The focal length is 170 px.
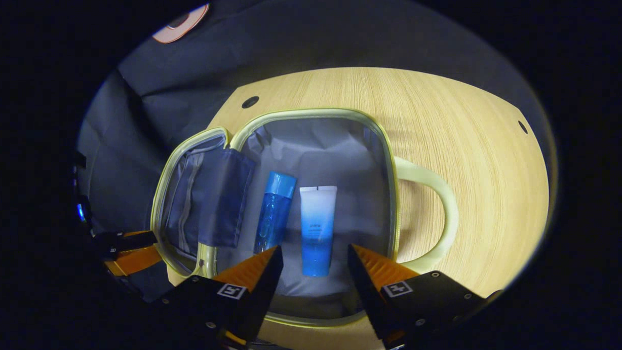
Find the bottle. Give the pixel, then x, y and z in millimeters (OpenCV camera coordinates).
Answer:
[273,212], at (-49, 56, 205)

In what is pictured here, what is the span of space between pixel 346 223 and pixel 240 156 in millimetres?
182

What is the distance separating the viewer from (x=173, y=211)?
255 mm

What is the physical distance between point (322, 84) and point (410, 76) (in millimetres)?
231

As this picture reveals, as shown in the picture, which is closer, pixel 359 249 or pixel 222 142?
pixel 359 249

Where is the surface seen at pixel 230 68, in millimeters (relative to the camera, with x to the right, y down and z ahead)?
(-232, -352, 327)

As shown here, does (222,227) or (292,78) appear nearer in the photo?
(222,227)

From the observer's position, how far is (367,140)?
194 millimetres

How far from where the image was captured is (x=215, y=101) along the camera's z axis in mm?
459

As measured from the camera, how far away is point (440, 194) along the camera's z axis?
12.3 cm

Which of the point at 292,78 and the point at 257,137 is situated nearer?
the point at 257,137

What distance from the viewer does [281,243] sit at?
20.1cm

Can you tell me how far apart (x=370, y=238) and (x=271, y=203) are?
0.135 metres

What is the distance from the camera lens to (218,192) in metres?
0.189

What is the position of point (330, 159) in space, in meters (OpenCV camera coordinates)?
(0.028, -0.026, 0.235)

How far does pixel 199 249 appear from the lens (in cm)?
15.4

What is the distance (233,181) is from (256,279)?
0.164m

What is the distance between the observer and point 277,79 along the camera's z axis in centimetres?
39.4
